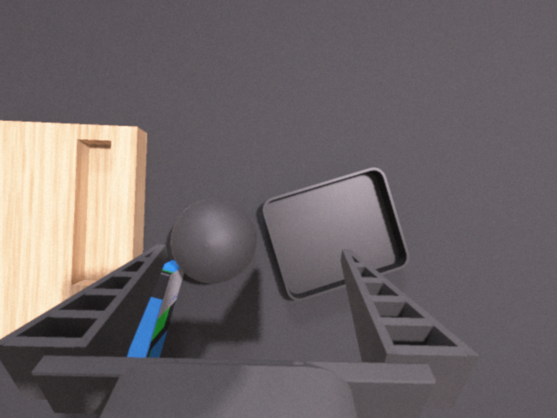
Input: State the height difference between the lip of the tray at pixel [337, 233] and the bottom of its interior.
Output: 1.5 cm
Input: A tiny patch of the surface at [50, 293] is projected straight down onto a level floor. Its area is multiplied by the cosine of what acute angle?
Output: 0 degrees
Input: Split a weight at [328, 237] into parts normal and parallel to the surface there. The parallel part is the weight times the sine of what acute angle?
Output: 0 degrees
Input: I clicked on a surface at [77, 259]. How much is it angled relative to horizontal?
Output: 90 degrees
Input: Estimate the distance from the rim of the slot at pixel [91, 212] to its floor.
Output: 1.8 cm
